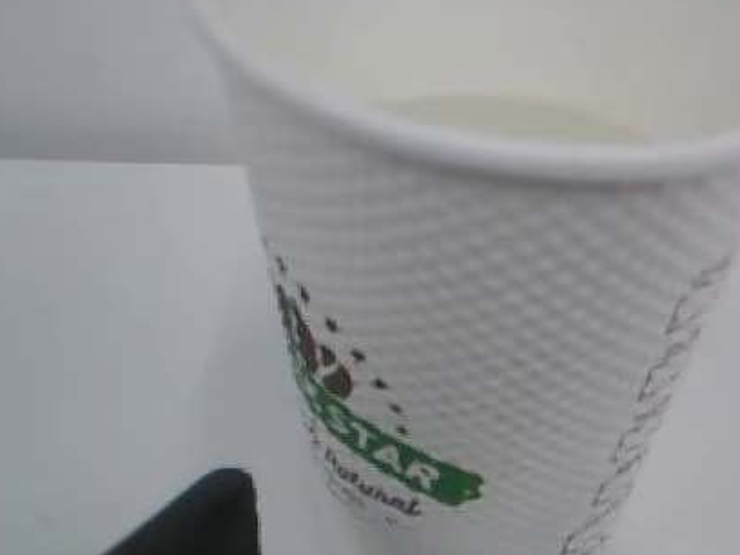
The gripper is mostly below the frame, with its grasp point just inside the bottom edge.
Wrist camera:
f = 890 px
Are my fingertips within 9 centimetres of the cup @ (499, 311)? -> Yes.
